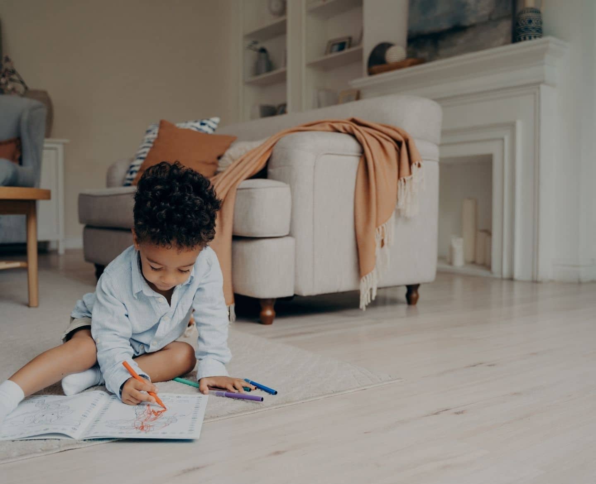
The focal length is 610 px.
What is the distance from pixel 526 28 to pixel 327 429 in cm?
278

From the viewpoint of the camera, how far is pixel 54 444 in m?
0.91

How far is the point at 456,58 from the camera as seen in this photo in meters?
3.36

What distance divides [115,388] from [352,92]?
370 cm

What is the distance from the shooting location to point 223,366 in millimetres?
1252

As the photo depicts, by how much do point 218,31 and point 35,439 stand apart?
17.8 feet

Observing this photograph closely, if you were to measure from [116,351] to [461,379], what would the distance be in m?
0.72

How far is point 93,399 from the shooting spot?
1.08 metres

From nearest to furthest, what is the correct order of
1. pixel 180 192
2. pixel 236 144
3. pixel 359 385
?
pixel 180 192, pixel 359 385, pixel 236 144

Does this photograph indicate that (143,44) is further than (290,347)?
Yes

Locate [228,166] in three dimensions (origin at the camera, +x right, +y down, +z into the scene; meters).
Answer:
(-0.27, -0.29, 2.40)

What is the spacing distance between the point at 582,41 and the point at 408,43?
1142 mm

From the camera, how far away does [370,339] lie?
1.74 m

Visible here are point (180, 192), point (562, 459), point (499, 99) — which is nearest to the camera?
point (562, 459)

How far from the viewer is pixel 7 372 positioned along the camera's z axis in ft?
4.25

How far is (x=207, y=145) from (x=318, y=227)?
35.8 inches

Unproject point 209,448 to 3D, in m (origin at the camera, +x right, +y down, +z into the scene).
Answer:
(-0.13, 0.31, 0.93)

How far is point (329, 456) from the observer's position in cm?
90

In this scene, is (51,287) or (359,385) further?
(51,287)

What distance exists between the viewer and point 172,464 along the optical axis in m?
0.86

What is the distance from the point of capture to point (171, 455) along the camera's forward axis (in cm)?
90

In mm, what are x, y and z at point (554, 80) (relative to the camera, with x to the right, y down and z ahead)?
(1311, -825, 3135)

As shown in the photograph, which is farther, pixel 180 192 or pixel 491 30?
pixel 491 30
